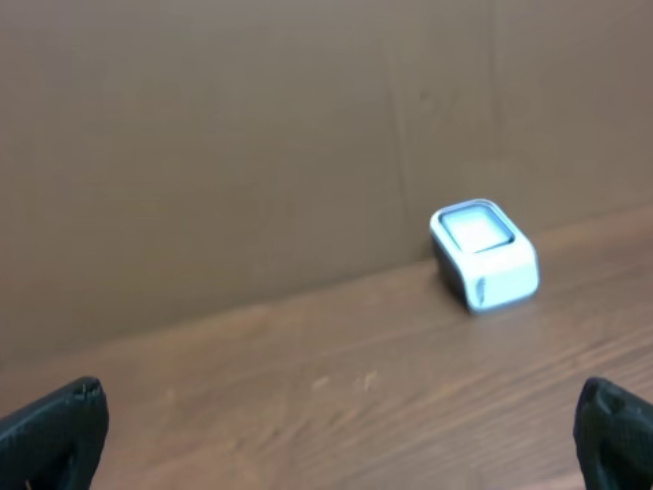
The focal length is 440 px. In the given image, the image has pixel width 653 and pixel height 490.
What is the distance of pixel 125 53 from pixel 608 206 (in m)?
0.70

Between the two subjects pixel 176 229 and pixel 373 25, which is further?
pixel 176 229

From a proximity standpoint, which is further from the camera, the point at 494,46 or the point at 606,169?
the point at 606,169

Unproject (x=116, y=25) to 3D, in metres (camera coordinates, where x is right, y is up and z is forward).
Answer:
(-0.246, 0.257, 0.519)

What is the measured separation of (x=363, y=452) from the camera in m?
0.37

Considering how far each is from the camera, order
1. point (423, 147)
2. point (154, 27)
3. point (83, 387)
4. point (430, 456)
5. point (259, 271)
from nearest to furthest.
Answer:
1. point (83, 387)
2. point (430, 456)
3. point (154, 27)
4. point (423, 147)
5. point (259, 271)

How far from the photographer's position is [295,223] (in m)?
0.63

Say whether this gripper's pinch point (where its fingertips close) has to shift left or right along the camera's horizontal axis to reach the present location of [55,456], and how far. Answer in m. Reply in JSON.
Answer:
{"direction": "left", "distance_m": 0.050}

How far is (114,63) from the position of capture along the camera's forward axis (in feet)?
1.75

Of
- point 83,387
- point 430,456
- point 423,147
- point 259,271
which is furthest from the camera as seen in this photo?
point 259,271

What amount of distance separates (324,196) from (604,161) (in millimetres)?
411

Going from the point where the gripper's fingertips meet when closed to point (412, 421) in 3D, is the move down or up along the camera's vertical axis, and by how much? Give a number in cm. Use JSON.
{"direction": "down", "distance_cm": 12.1}

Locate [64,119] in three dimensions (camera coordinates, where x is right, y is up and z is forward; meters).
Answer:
(-0.326, 0.157, 0.553)

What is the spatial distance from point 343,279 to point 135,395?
1.030 ft

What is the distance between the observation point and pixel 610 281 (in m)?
0.51

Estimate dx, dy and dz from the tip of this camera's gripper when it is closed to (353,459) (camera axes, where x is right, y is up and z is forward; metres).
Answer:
(0.021, -0.143, 0.268)

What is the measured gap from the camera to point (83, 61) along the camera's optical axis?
53.0 centimetres

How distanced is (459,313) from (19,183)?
0.58 m

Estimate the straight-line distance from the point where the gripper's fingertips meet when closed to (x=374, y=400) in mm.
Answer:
346

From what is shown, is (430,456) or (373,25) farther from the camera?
(373,25)

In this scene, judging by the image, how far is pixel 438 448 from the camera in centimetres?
35.3

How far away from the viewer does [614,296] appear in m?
0.48

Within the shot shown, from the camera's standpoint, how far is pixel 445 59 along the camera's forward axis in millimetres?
561

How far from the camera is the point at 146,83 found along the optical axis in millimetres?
545

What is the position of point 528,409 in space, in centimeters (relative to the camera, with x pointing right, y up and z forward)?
(17.1, -13.9, 36.8)

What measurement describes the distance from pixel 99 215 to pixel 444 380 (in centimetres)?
48.7

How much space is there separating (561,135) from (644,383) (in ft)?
1.22
